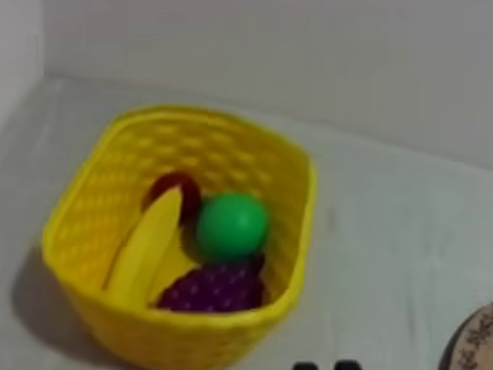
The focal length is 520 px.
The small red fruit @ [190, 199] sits 475 mm from the camera.
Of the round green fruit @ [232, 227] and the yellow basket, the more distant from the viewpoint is the round green fruit.
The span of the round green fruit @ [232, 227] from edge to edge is 62 mm.
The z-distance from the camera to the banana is 423 mm.
